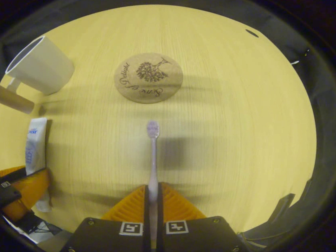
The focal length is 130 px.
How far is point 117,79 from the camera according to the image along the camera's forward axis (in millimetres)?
166

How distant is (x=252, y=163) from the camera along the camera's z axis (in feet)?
0.51

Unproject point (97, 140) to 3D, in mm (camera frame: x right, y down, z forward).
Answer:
(-84, 18, 143)

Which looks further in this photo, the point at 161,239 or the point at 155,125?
the point at 155,125

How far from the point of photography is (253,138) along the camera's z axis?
0.542ft

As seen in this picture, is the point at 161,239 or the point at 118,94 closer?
the point at 161,239

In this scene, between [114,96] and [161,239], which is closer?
[161,239]

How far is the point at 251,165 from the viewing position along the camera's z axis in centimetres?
15.5

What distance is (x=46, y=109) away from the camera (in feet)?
0.47

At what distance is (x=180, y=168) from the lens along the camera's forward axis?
14.6cm

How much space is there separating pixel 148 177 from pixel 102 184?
0.193 feet

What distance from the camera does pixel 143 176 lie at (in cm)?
13.9

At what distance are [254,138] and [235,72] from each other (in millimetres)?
128

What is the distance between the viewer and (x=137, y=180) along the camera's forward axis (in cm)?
13.7

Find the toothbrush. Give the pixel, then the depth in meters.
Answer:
[153,156], 0.144 meters

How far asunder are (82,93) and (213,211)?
261 millimetres

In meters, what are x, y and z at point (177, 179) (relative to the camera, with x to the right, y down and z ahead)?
(0.012, 0.070, 0.142)

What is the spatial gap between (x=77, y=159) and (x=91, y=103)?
0.282ft
